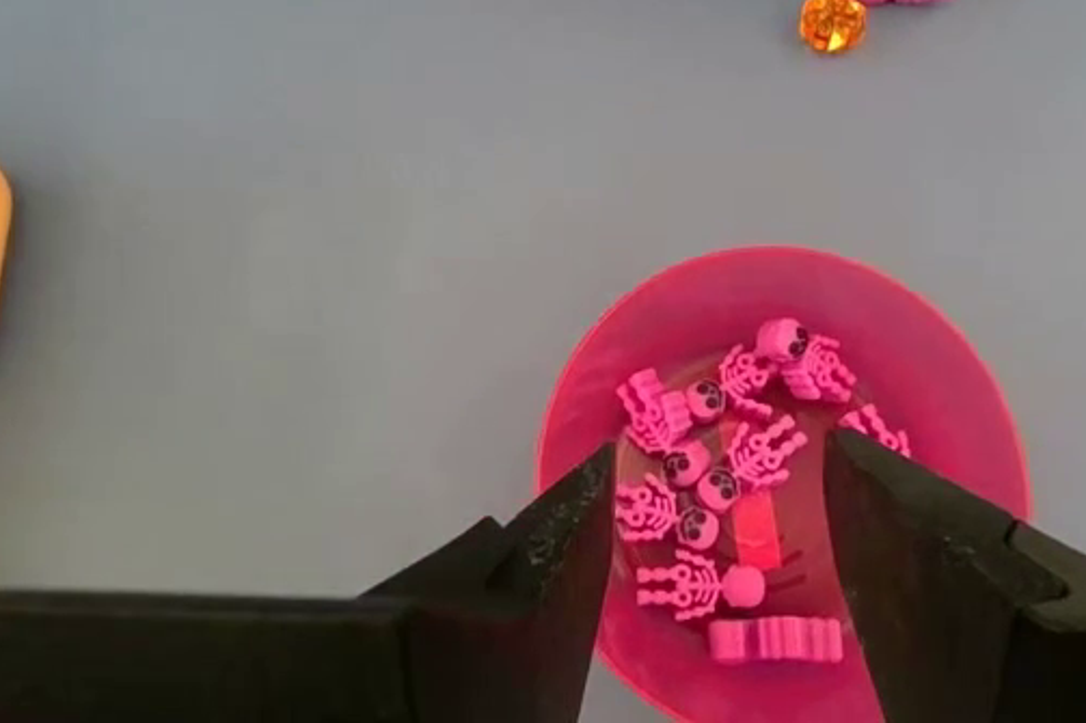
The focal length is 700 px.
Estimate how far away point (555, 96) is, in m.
0.250
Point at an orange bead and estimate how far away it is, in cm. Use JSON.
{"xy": [832, 11], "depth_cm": 25.4}
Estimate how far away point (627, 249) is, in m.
0.234
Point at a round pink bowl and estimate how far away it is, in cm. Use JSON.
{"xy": [702, 303], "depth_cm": 19.6}
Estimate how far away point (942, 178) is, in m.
0.244
